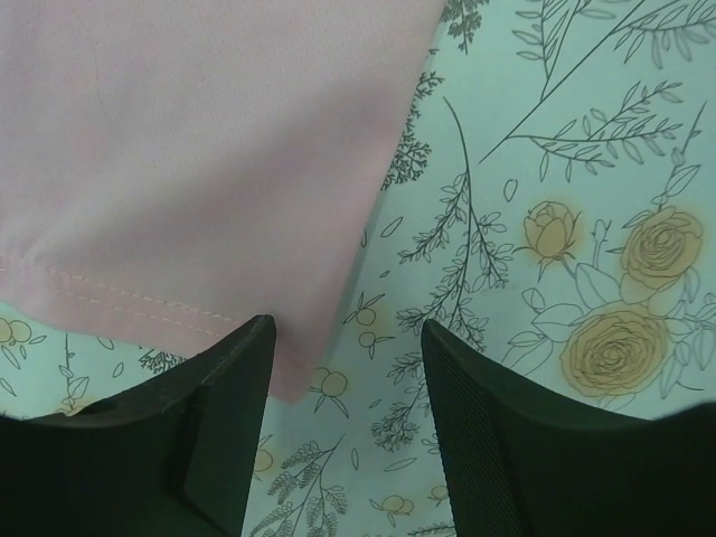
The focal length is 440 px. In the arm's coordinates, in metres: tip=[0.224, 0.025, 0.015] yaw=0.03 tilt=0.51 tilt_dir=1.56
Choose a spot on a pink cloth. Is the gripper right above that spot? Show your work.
Pink cloth: pixel (197, 148)
Spot straight below the gripper: (345, 319)
Error right in the picture: about -0.044 m
Error up in the picture: about 0.058 m
Picture right, in the arm's axes = (cos(yaw), sin(yaw)) = (cos(0.03), sin(0.03)) = (1.000, 0.030)
Picture up, in the arm's axes = (-sin(yaw), cos(yaw)) = (-0.030, 1.000)
Move = error right * picture right + error up * picture up = -0.044 * (1.000, 0.030) + 0.058 * (-0.030, 1.000) = (-0.046, 0.057) m
Goal = tip + move = (0.224, 0.025) + (-0.046, 0.057) = (0.178, 0.082) m
Distance to move = sqrt((-0.046)^2 + 0.057^2) = 0.073 m
Lined up (within 0.02 m)? 0.073 >= 0.02, so no
